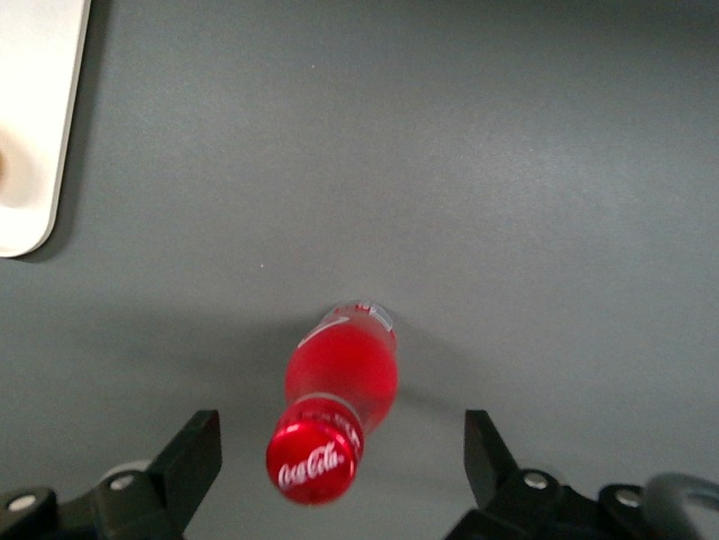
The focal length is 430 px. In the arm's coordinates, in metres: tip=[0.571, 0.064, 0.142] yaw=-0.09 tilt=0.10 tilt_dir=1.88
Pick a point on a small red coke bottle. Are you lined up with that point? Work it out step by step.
Small red coke bottle: at (340, 381)
Going straight down, the gripper lands at: (337, 419)
Gap right in the image ≈ 0.002 m
Gap up in the image ≈ 0.014 m
Image right, in the arm's axes = (cos(yaw), sin(yaw)) = (cos(-0.09), sin(-0.09)) = (0.996, -0.090)
Image up, in the arm's axes = (-sin(yaw), cos(yaw)) = (0.090, 0.996)
Move = gap right × image right + gap up × image up = 0.002 × (0.996, -0.090) + 0.014 × (0.090, 0.996) = (0.003, 0.014) m
Target = tip + move = (0.571, 0.064) + (0.003, 0.014) = (0.574, 0.078) m
Distance to move = √(0.003² + 0.014²) = 0.014 m
Lined up (within 0.02 m)? 0.014 < 0.02, so yes
